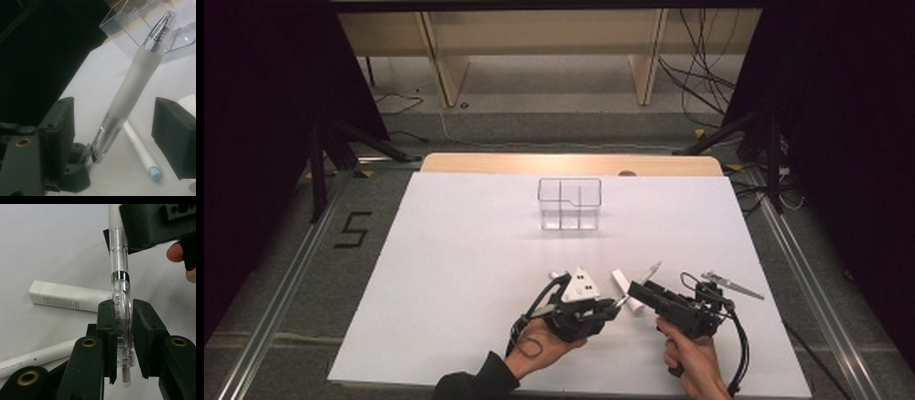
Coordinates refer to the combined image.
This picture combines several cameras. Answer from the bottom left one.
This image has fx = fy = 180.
If I'm looking through this camera, how far away is the white pen located at [9, 365] (cm)? Answer in a sentence.
=> That's 14.9 cm.
Give me the range from the camera to point [145, 286]. Report lengths in cm. Answer in a sentence.
=> The depth is 23.3 cm.
Determine whether point [57, 372] is positioned at a distance of less than 9 cm from the camera. Reply YES or NO.
=> YES
camera to the small white carton located at [66, 296] distance pls
Report lengths in cm. Tell me briefly.
=> 18.5 cm.
Report the depth value at point [37, 256]. Report lengths in cm. Tell me briefly.
=> 25.0 cm from the camera.
